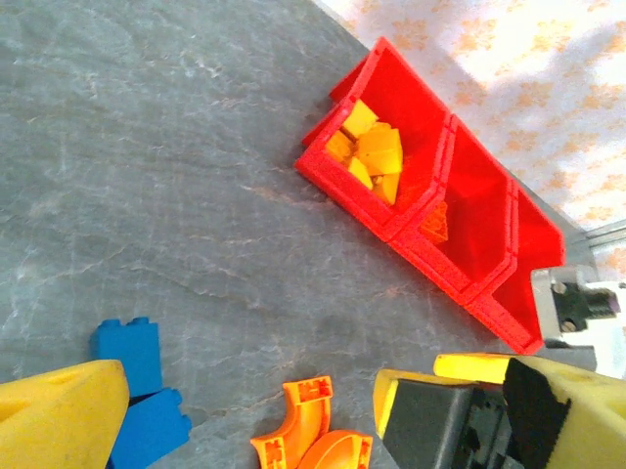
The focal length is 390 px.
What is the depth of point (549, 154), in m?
0.682
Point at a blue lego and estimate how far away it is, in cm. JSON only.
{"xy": [131, 344], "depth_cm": 21.4}
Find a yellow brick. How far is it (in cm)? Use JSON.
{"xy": [379, 149], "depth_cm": 38.4}
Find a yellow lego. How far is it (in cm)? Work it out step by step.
Pixel: (362, 117)
Edge pixels: (347, 134), (368, 109)
Span in pixels = sqrt((368 - 347)^2 + (134 - 109)^2) = 33 px
Physical span: about 3.4 cm
Distance = focal length * physical span / span in pixels = 390 * 3.4 / 33 = 40.2 cm
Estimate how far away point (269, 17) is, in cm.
43.4
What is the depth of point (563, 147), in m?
0.663
